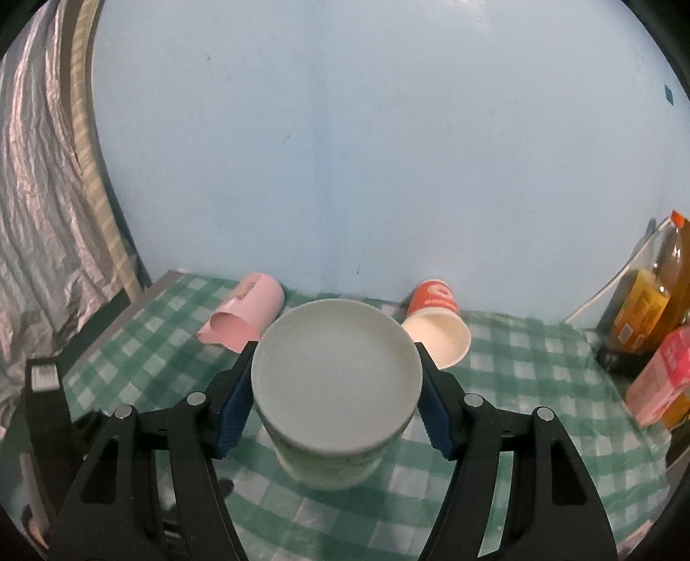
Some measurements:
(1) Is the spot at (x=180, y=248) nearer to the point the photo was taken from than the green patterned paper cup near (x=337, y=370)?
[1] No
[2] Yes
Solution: [1] No
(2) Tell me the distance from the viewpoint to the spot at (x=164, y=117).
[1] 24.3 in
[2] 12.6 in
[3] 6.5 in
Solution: [2] 12.6 in
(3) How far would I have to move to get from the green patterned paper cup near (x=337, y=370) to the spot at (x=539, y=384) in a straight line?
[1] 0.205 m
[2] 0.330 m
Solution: [2] 0.330 m
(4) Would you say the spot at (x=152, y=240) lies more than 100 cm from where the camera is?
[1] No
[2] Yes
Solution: [1] No
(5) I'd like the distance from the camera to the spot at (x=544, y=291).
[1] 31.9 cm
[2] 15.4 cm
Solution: [1] 31.9 cm
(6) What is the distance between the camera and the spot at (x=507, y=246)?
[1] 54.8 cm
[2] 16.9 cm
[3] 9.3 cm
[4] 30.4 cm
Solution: [4] 30.4 cm
